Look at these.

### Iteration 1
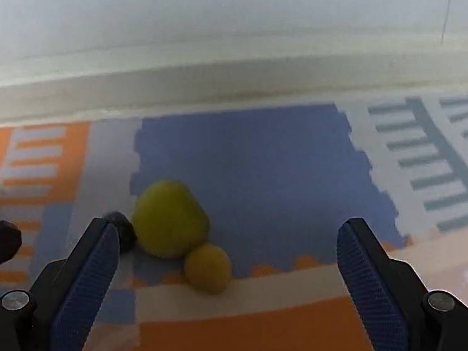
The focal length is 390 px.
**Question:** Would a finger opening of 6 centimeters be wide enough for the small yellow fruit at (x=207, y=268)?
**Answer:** Yes.

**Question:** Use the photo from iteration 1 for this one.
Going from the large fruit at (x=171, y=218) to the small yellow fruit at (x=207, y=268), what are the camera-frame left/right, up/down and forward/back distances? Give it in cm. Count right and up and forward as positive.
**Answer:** 2.1, -2.8, -0.7


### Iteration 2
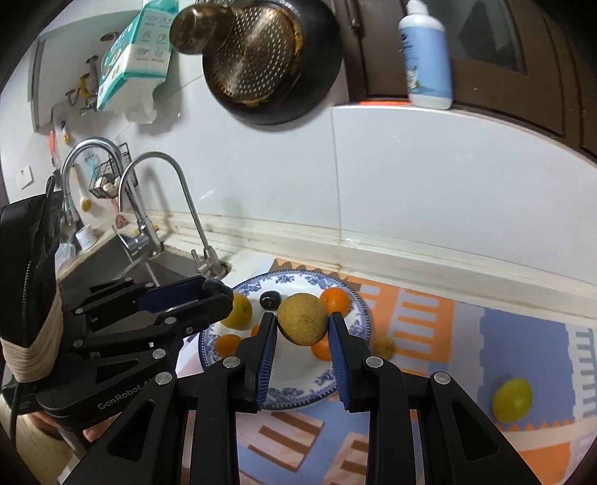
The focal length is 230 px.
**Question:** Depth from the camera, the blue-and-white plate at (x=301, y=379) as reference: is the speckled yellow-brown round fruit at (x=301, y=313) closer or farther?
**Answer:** closer

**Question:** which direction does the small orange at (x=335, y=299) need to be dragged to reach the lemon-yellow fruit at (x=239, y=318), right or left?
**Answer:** left

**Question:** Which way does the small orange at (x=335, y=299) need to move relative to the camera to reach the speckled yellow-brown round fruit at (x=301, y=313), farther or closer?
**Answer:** closer

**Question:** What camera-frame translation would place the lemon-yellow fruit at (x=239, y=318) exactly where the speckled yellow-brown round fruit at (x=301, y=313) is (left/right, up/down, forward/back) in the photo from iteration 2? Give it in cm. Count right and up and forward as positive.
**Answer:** 7.8, 5.0, -16.3

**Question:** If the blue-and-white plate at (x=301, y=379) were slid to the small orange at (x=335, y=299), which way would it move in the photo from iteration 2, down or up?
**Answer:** up

